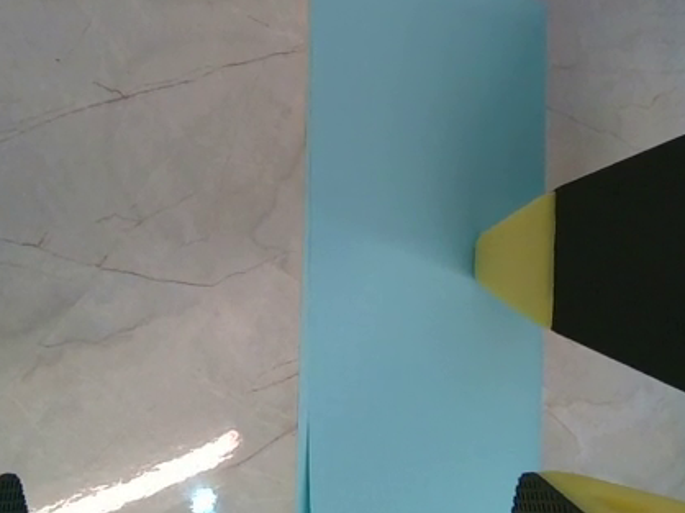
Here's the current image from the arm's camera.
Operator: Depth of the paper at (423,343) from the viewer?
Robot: roughly 21.8 cm
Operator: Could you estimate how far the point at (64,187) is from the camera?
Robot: roughly 13.6 cm
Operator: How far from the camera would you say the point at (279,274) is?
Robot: roughly 17.7 cm
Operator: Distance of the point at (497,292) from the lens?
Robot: roughly 19.2 cm
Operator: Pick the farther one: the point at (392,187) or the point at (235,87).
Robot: the point at (392,187)
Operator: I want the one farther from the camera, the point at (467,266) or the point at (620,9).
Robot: the point at (620,9)
